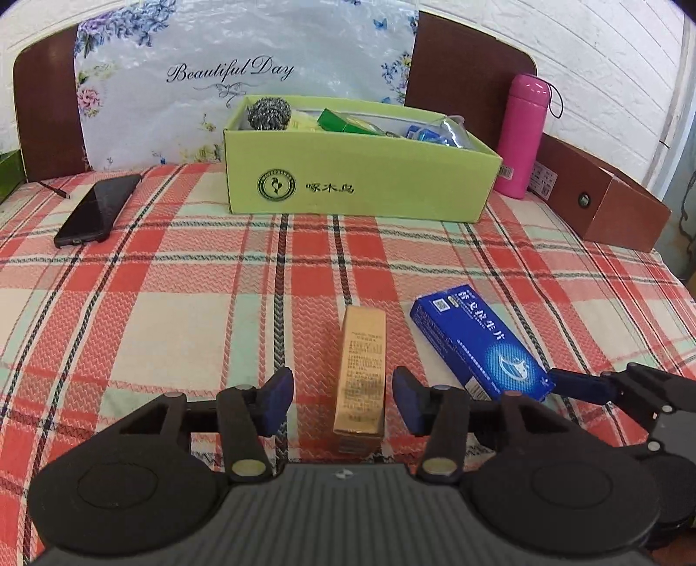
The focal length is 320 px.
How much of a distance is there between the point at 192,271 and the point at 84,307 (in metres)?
0.099

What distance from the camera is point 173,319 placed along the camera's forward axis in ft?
0.672

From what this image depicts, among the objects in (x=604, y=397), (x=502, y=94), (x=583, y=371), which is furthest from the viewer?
(x=502, y=94)

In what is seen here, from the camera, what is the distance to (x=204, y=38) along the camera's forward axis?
0.290 meters

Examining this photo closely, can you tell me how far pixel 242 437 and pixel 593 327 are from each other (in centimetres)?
34.5

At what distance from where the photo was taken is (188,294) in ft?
0.733

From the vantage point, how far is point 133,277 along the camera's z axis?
0.226m

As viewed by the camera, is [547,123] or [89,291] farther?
[547,123]

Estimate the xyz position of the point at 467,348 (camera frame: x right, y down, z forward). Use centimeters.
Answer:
(8.1, 3.6, 19.8)

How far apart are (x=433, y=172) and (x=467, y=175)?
0.041 meters

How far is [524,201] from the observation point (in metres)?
0.439

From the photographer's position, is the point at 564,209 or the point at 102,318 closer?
the point at 102,318

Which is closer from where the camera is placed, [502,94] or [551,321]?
[551,321]

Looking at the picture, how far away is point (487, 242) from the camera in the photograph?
1.104 feet

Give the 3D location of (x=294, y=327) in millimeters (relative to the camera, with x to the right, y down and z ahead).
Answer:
(-33, 22, 216)

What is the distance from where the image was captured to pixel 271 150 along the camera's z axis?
0.853ft

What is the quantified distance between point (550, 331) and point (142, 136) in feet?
1.848

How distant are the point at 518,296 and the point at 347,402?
0.221 metres

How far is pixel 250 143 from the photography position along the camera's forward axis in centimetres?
25.1

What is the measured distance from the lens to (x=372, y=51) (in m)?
0.337

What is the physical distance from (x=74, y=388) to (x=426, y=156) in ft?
1.142

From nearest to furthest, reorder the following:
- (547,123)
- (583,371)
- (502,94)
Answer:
1. (583,371)
2. (502,94)
3. (547,123)

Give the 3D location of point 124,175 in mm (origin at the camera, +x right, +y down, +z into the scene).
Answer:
(-313, -169, 360)
